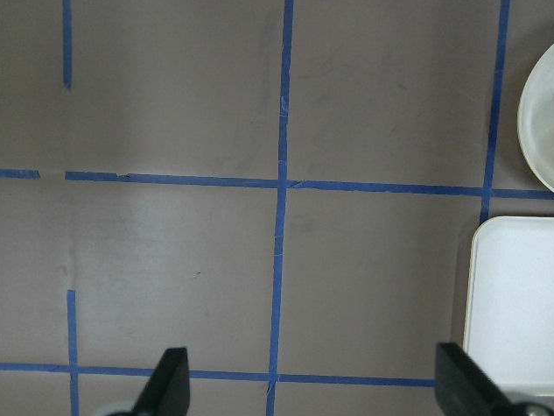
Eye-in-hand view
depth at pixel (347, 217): 0.48 meters.
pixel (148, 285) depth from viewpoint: 0.49 meters.
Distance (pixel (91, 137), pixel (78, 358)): 0.27 meters.
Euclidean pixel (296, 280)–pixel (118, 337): 0.23 meters.
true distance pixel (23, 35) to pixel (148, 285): 0.31 meters.
